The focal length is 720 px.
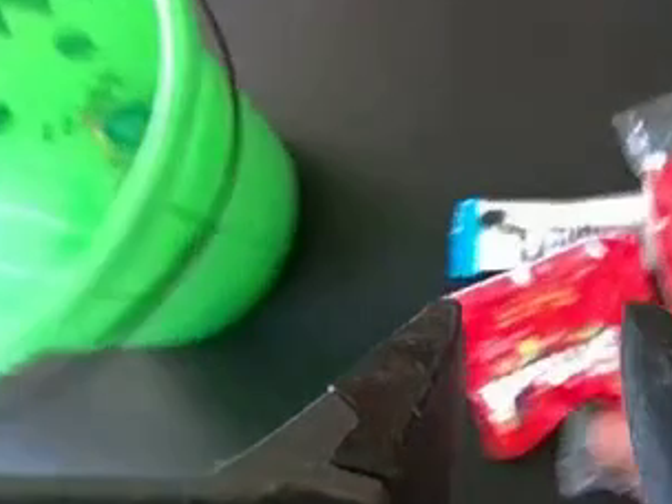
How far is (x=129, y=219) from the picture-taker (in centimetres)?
21.2

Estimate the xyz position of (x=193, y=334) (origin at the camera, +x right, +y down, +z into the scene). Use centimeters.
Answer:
(-5.8, 3.5, 32.5)

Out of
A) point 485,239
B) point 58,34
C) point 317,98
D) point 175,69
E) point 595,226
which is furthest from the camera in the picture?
point 317,98

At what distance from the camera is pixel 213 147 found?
0.235 m

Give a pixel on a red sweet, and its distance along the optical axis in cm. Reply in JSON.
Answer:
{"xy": [533, 361], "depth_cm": 26.9}

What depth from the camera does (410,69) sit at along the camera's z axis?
340mm

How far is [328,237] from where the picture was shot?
337 mm

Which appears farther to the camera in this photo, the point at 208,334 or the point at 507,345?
the point at 208,334

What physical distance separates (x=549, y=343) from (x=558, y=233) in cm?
4.5

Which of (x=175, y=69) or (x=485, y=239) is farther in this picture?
(x=485, y=239)

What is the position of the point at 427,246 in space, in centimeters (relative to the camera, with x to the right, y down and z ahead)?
(4.1, -0.2, 31.5)

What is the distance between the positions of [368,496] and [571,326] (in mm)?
228

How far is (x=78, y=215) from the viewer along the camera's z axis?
366mm

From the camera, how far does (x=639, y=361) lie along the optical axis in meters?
0.089

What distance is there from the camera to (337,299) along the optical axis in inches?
12.91

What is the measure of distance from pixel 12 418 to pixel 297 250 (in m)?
0.164

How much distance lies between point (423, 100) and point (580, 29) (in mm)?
80

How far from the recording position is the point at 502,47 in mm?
322
